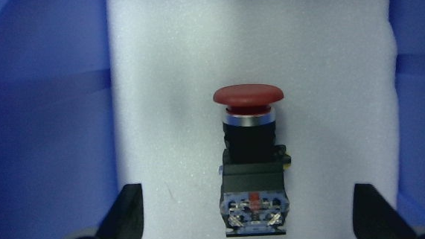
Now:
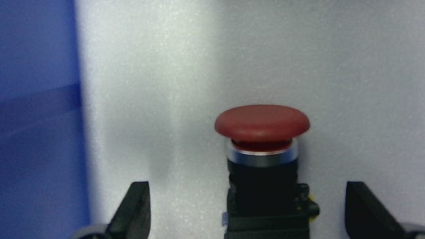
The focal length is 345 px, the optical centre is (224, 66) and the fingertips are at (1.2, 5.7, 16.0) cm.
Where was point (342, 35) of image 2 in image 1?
[310, 31]
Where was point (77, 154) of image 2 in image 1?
[108, 123]
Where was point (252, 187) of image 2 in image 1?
[241, 142]
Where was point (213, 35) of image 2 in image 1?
[212, 31]
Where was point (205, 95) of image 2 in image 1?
[205, 77]
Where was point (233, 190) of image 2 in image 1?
[227, 146]
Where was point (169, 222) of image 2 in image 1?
[178, 176]
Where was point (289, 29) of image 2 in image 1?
[270, 26]
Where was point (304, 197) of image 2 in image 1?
[281, 153]
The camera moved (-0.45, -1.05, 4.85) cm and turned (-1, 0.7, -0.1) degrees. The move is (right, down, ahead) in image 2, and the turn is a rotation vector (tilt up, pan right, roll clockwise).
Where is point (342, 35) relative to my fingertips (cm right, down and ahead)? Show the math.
Match in image 1: (310, 31)
Lens distortion: small
Corrected for the turn = (310, 31) rotated by (1, -0.7, 0.1) degrees = (306, 25)
Shift in x = 306 - 342 = -36 px
Pixels from centre = 306 - 224 = 82 px
Depth = (focal length * move right - pixels from centre * move ahead) / shift = (345 * (-0.45) - 82 * 4.85) / (-36) = (-155.25 - 397.7) / (-36) = -552.95 / (-36) = 15.4 cm
Right of the camera = (x - centre x) * depth / focal length = (342 - 224) * 15.4 / 345 = 5.3 cm
Down from the camera = (y - centre y) * depth / focal length = (35 - 66) * 15.4 / 345 = -1.4 cm
Offset = (right, down, depth) - fingertips = (5.3, -1.4, 15.4) - (1.2, 5.7, 16.0) = (4.1, -7.1, -0.6) cm
Between the fingers? no
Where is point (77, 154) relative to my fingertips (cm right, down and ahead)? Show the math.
Match in image 1: (108, 123)
Lens distortion: small
Corrected for the turn = (108, 123) rotated by (1, -0.7, 0.1) degrees = (104, 117)
Shift in y = 117 - 154 = -37 px
Pixels from centre = 117 - 66 = 51 px
Depth = (focal length * move down - pixels from centre * move ahead) / shift = (345 * (-1.05) - 51 * 4.85) / (-37) = (-362.25 - 247.35) / (-37) = -609.6 / (-37) = 16.5 cm
Right of the camera = (x - centre x) * depth / focal length = (77 - 224) * 16.5 / 345 = -7.0 cm
Down from the camera = (y - centre y) * depth / focal length = (154 - 66) * 16.5 / 345 = 4.2 cm
Offset = (right, down, depth) - fingertips = (-7.0, 4.2, 16.5) - (1.2, 5.7, 16.0) = (-8.2, -1.5, 0.5) cm
Between the fingers? no
